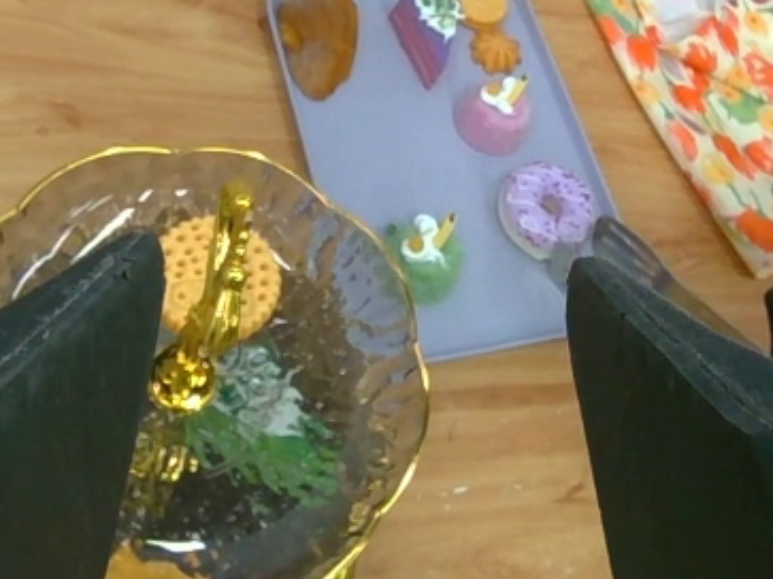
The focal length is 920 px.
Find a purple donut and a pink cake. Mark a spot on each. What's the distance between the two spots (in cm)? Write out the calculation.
Purple donut: pixel (548, 203), depth ≈ 66.6 cm
Pink cake: pixel (492, 118), depth ≈ 66.0 cm
Offset in the image plane ≈ 7.4 cm
Depth offset = 66.6 - 66.0 = 0.6 cm
Distance = √(offset in the image plane² + depth offset²) = √(7.4² + 0.6²) = 7.4 cm
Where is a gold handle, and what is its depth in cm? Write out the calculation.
Pixel: (184, 377)
Edges: (172, 412), (250, 211)
Span in pixels = √((250 - 172)² + (412 - 211)²) = 216 px
Actual span ≈ 7.1 cm
Distance = focal length × actual span / span in pixels = 920 × 7.1 / 216 = 30.2 cm
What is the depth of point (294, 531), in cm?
28.1
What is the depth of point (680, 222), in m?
0.70
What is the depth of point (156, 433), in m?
0.30
